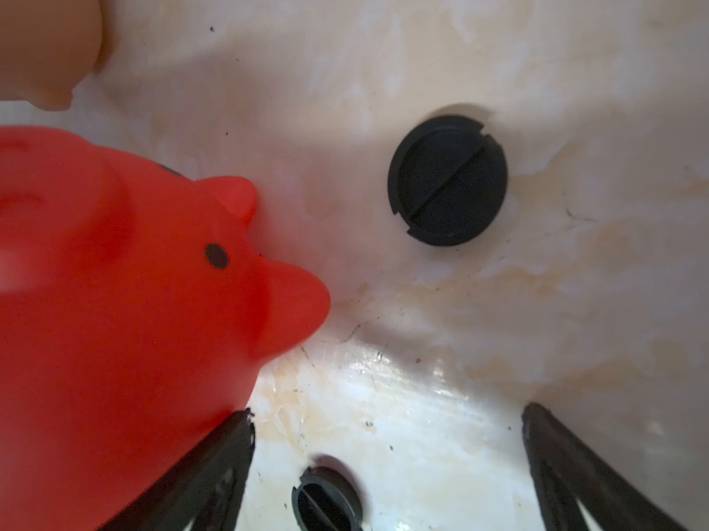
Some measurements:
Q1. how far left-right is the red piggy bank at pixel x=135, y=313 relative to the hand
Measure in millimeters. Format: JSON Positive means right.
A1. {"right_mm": -59}

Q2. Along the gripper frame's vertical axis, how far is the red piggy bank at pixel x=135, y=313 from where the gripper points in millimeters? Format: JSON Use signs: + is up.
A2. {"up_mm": 46}

